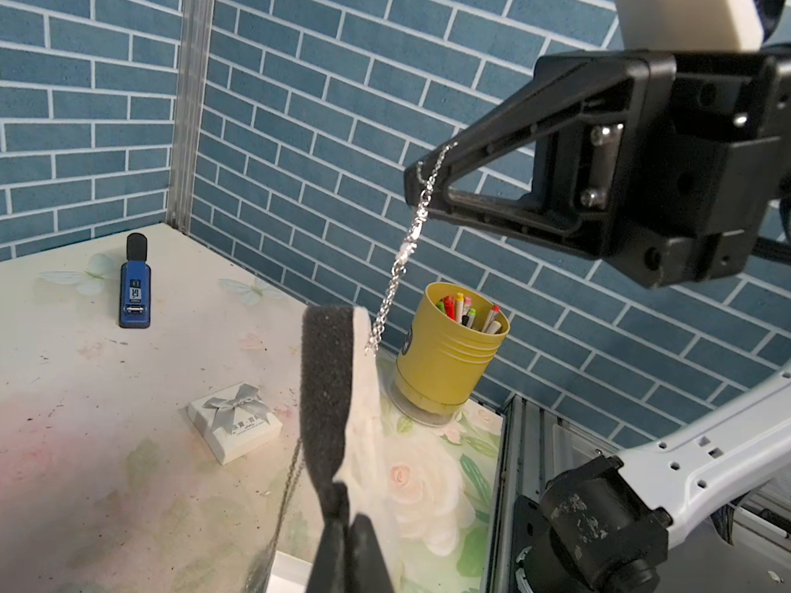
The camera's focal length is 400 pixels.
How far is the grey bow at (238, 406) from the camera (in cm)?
41.7
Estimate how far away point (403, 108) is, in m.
0.601
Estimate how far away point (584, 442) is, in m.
0.616
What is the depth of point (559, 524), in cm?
34.9
